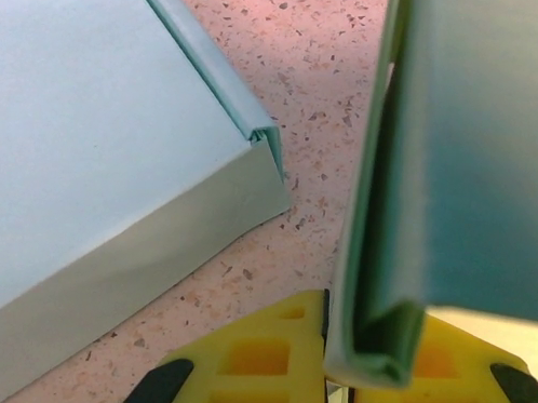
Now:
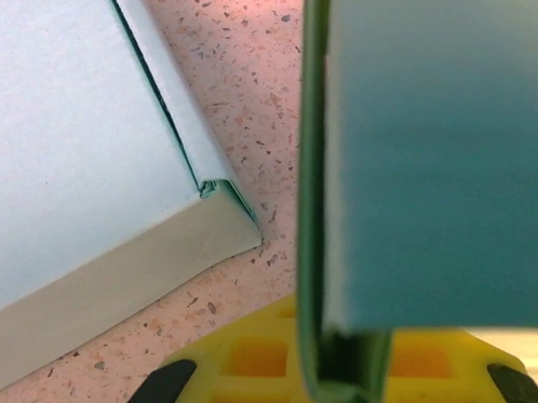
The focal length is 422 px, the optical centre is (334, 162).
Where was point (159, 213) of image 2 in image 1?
[213, 163]
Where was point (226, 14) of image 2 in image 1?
[225, 5]
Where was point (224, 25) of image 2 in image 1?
[224, 15]
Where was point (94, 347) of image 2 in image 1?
[132, 325]
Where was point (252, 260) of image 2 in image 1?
[281, 226]
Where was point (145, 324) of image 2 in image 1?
[181, 298]
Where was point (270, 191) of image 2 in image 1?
[290, 161]
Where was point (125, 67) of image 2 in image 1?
[159, 37]
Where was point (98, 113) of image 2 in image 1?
[139, 80]
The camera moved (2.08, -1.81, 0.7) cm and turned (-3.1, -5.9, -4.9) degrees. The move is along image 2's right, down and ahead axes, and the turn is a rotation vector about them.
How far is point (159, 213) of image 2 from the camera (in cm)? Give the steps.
Same point in image 1: (213, 163)
Lens distortion: small
Without the rotation = (213, 163) rotated by (3.1, 5.9, 4.9) degrees = (260, 132)
Parallax in x = 260 - 159 = 101 px
Pixels from centre = 260 - 334 = -74 px
Depth = (focal length · move right - pixels from centre · move ahead) / parallax = (422 · 2.08 - (-74) · 0.7) / 101 = (877.76 - (-51.8)) / 101 = 929.56 / 101 = 9.2 cm
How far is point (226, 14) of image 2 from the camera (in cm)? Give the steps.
Same point in image 1: (225, 5)
Lens distortion: small
Without the rotation = (225, 5) rotated by (3.1, 5.9, 4.9) degrees = (283, -25)
Parallax in x = 283 - 226 = 57 px
Pixels from centre = 283 - 334 = -51 px
Depth = (focal length · move right - pixels from centre · move ahead) / parallax = (422 · 2.08 - (-51) · 0.7) / 57 = (877.76 - (-35.7)) / 57 = 913.46 / 57 = 16.0 cm
